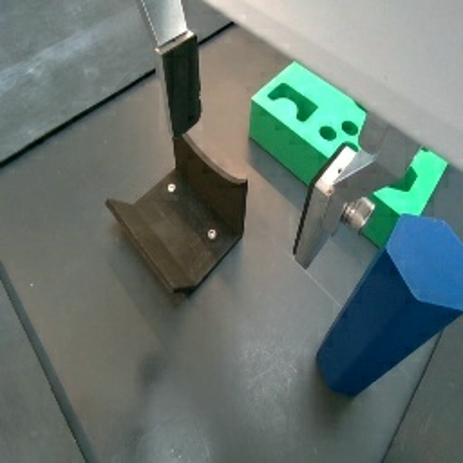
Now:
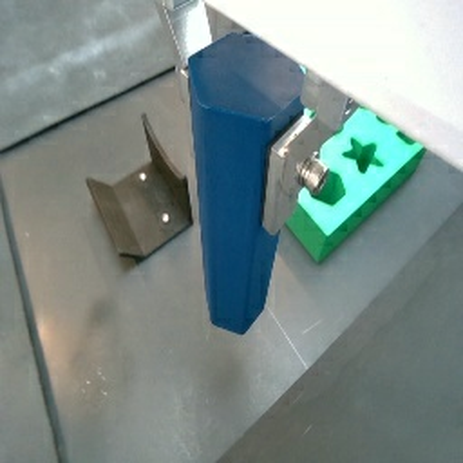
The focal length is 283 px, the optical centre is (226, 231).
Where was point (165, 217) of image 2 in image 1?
[211, 234]
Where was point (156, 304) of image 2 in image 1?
[222, 343]
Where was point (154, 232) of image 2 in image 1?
[201, 254]
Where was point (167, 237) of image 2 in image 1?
[218, 258]
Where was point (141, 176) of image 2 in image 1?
[170, 187]
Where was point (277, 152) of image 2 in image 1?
moved
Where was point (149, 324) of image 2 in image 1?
[220, 371]
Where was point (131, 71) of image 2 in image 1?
[127, 65]
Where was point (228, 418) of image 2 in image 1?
out of view
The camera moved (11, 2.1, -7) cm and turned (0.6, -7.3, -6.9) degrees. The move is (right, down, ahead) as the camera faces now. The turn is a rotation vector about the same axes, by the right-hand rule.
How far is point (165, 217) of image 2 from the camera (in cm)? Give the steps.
Same point in image 1: (211, 234)
Lens distortion: small
With the camera's turn undone = (211, 234) rotated by (-0.6, 7.3, 6.9) degrees = (247, 237)
Parallax in x = 247 - 165 = 82 px
Pixels from centre = 247 - 226 = 21 px
Depth = (focal length · move right - pixels from centre · move ahead) / parallax = (283 · 11 - 21 · (-7)) / 82 = (3113 - (-147)) / 82 = 3260 / 82 = 39.8 cm
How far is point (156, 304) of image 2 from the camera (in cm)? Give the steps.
Same point in image 1: (222, 343)
Lens distortion: small, but non-square pixels can throw off triangulation
Estimated depth ≈ 35.5 cm
